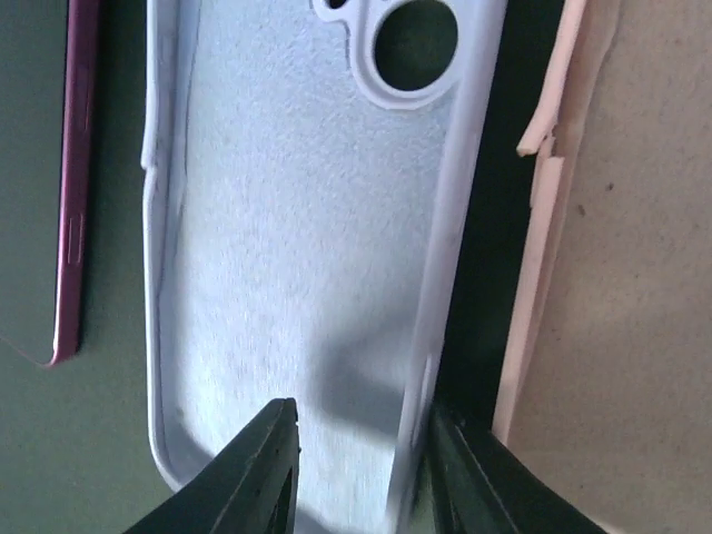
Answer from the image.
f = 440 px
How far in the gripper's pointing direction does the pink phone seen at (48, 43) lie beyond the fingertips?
2.2 in
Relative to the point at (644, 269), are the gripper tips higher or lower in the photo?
lower
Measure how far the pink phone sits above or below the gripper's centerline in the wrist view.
3.0 in up
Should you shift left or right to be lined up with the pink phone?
left
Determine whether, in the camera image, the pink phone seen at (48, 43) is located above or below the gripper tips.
above
